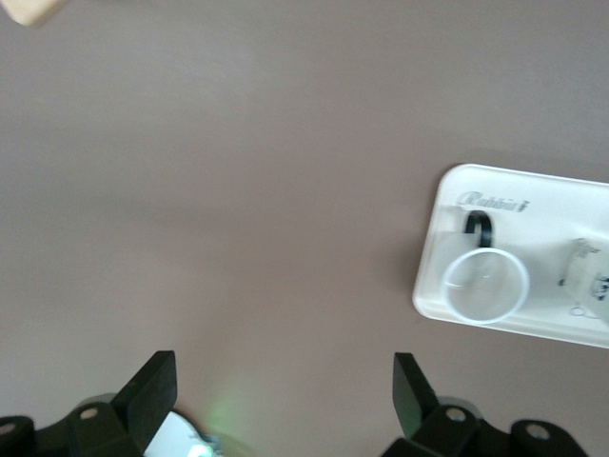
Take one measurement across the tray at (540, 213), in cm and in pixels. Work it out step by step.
Real size ~ 22.4 cm
Opposite edges: (509, 331), (535, 173)
Apparent size = sqrt((535 - 509)**2 + (331 - 173)**2) = 160 px
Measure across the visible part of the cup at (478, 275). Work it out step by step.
Real size ~ 11.9 cm
Opposite edges: (450, 236), (507, 316)
Apparent size = sqrt((507 - 450)**2 + (316 - 236)**2) = 98 px
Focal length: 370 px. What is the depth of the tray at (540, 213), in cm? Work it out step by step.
Depth = focal length * real size / apparent size = 370 * 22.4 / 160 = 51.8 cm
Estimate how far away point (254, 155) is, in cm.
49.8
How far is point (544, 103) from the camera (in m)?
0.44
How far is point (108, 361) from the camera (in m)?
0.63
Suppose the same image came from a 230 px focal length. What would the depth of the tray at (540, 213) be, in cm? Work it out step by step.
Depth = focal length * real size / apparent size = 230 * 22.4 / 160 = 32.2 cm
